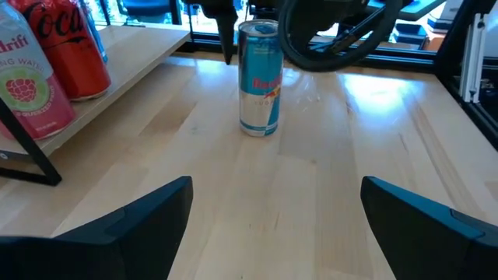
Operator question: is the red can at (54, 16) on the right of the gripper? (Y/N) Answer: N.
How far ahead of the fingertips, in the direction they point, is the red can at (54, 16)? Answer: Around 6.9 inches.
